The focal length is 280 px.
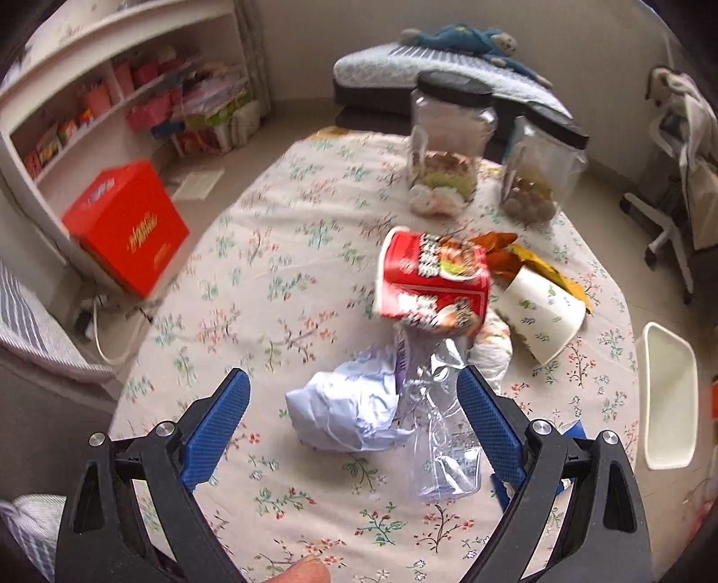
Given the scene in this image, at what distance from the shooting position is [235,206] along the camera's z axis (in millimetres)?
377

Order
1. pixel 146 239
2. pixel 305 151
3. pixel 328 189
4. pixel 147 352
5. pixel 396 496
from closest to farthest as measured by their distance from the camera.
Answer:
pixel 396 496, pixel 147 352, pixel 328 189, pixel 305 151, pixel 146 239

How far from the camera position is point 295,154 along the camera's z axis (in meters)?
0.424

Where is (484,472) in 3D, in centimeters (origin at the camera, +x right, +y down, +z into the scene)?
(11.2, 15.0, 18.3)

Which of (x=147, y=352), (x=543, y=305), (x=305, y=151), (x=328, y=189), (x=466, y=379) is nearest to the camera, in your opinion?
(x=466, y=379)

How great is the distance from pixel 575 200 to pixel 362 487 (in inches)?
44.77

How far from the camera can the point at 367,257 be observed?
302 millimetres

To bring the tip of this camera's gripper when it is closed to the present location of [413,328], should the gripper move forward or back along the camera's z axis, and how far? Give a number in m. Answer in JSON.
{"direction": "forward", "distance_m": 0.076}

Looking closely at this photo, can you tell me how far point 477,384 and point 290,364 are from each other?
184 mm

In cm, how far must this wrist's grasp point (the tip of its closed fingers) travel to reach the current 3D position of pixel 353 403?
4.0

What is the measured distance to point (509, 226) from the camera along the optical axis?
32.0cm

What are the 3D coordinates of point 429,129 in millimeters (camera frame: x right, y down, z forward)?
(87, -192, 267)

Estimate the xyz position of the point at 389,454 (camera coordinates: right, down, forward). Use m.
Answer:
(0.030, 0.129, 0.200)

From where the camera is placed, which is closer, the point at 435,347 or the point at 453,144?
the point at 435,347

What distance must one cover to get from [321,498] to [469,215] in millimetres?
356

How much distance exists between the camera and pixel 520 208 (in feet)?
1.042

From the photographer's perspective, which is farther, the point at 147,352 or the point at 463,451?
the point at 147,352

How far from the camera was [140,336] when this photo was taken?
1.814 ft

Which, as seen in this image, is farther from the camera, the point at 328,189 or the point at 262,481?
the point at 328,189

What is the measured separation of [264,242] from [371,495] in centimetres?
29.7

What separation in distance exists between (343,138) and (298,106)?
93.0cm

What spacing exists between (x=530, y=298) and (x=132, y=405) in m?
0.423

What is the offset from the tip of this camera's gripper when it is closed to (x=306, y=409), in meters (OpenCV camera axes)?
(-0.029, 0.037, 0.034)

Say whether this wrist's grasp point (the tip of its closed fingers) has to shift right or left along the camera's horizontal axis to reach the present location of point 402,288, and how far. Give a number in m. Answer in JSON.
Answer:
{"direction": "right", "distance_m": 0.035}

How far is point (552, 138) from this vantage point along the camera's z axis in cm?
21.5

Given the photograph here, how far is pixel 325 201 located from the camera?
35.5 cm

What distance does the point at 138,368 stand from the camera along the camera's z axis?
24.0cm
